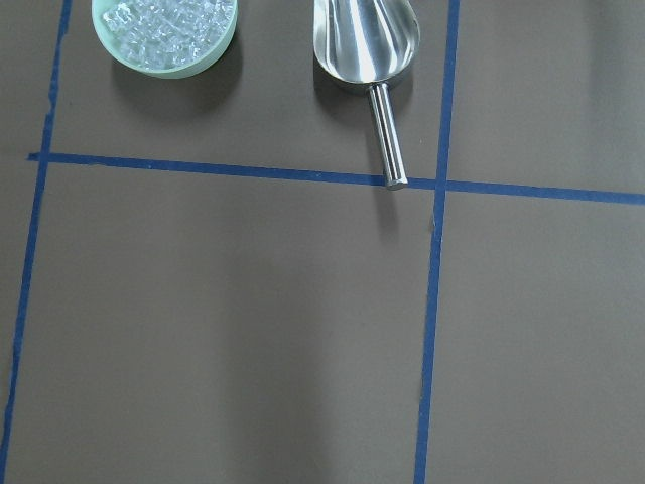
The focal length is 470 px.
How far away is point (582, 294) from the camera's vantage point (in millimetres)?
430

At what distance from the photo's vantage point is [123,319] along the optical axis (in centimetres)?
45.7

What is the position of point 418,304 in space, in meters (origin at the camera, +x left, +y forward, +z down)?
(-0.089, 0.439, 0.060)

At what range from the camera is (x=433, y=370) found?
0.43 meters

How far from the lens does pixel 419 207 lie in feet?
1.47

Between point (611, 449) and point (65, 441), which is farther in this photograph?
point (65, 441)

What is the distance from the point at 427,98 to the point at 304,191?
150 mm

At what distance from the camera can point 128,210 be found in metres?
0.47

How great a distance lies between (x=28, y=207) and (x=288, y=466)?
0.36 meters

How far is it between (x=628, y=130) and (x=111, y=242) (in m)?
0.51

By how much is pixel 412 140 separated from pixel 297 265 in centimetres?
16.5

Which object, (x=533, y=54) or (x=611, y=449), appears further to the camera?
(x=533, y=54)

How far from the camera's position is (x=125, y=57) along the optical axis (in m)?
0.43

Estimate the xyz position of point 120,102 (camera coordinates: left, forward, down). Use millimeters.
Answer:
(207, 475, -141)

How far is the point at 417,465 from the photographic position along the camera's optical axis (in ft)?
1.40

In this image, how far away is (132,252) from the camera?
1.515 ft

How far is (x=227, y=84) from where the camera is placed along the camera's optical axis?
46.9 centimetres

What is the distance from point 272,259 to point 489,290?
207 mm

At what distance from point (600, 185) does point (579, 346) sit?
0.497 ft

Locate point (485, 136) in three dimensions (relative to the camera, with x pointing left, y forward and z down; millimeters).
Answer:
(-155, 448, -100)
